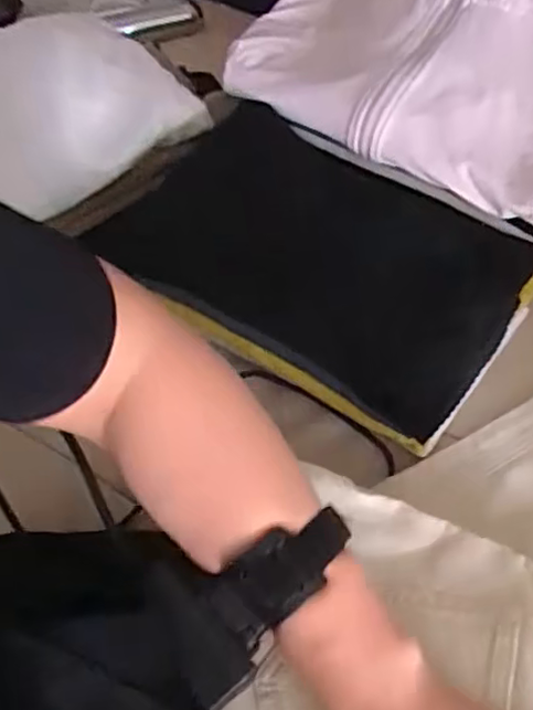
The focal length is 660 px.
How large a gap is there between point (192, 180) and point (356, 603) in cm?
43.1

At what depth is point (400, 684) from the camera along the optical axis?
0.272 meters

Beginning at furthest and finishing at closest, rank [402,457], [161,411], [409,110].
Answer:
1. [409,110]
2. [402,457]
3. [161,411]

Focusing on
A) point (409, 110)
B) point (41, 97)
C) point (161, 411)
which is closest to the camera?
point (161, 411)

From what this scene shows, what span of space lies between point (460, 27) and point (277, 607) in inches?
19.08

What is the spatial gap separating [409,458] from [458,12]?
1.172ft

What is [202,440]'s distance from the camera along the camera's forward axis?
305mm

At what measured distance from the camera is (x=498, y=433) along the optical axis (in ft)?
1.565

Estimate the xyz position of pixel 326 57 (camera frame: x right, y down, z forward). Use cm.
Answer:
(5.7, -22.7, 58.2)

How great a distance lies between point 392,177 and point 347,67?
85mm

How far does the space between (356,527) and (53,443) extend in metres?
0.287

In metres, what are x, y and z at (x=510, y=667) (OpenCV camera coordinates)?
(0.122, 0.158, 0.296)

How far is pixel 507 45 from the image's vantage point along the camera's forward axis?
553mm

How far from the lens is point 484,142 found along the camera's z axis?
0.523 meters

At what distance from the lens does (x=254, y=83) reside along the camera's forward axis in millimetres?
614

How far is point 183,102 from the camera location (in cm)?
65.0

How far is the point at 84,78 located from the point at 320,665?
53.9 centimetres

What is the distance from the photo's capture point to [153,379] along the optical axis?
1.011ft

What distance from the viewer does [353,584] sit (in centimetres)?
29.7

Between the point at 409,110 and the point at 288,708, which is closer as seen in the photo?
the point at 288,708

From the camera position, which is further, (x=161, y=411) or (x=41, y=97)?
(x=41, y=97)

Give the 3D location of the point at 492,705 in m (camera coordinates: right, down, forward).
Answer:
(0.108, 0.170, 0.281)
